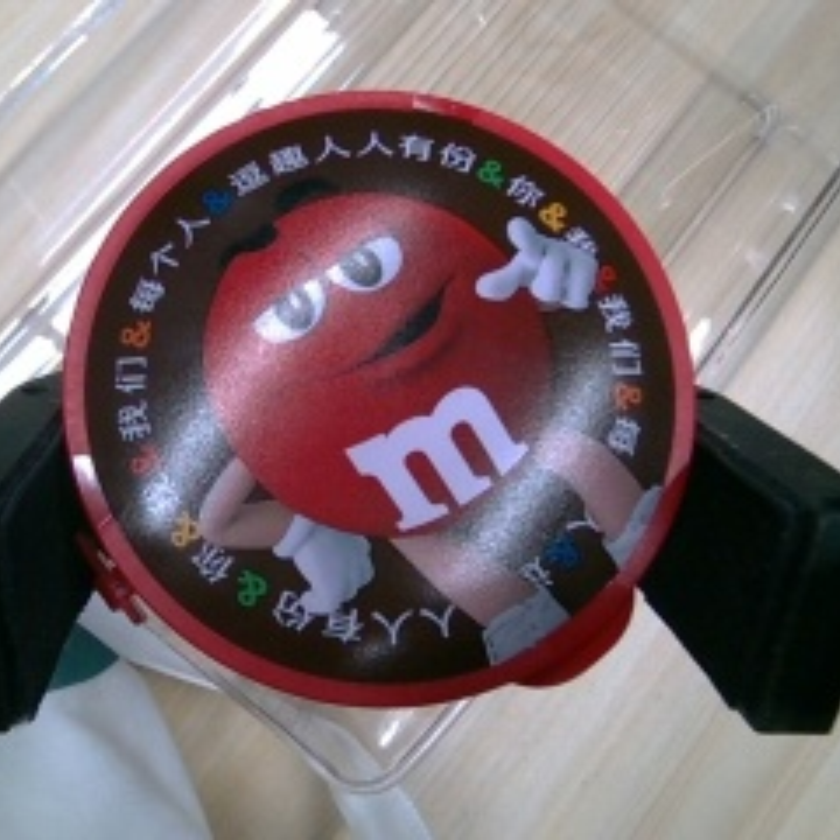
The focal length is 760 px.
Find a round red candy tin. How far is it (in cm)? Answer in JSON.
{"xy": [376, 376], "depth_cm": 8.3}
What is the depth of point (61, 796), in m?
0.163
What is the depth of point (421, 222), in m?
0.085
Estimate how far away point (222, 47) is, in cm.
25.6
